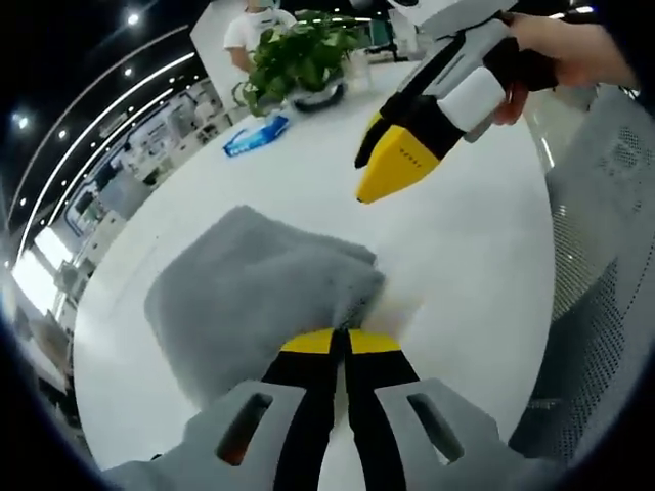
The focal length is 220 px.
[request] Tell me the distance between the camera and the spot at pixel x=442, y=84. Use a full sentence.
[reply] In camera coordinates, the spot at pixel x=442, y=84 has a depth of 7.1 cm.
[request] How far does the camera sit from the potted plant at pixel x=302, y=56? Use a full sentence.
[reply] In this image, the depth of the potted plant at pixel x=302, y=56 is roughly 38.4 cm.
[request] Say whether the folded grey towel at pixel x=251, y=292 sits closer to the lens than the spot at pixel x=289, y=153 does.
[reply] Yep
[request] How far away from the viewer does the white table at pixel x=461, y=276 sit? Use a full sentence.
[reply] Seen from the camera, the white table at pixel x=461, y=276 lies at a depth of 14.2 cm.
[request] Is the spot at pixel x=289, y=63 at less than 80 cm from the camera?
[reply] Yep
[request] Depth estimate for the spot at pixel x=442, y=114, please. Use a full sentence.
[reply] From the lens, the spot at pixel x=442, y=114 is about 7.5 cm away.
